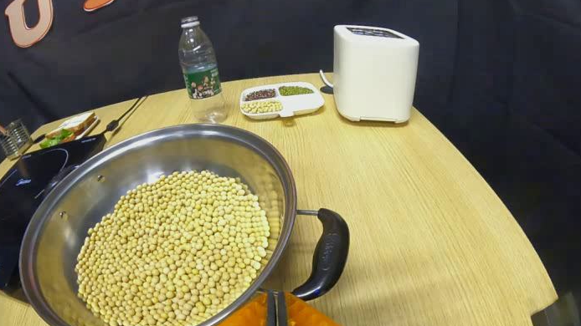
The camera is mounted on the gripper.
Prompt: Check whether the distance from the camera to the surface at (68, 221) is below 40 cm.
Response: Yes.

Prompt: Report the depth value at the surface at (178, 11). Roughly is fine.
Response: ~57 cm.

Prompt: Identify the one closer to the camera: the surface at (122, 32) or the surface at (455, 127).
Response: The surface at (122, 32).

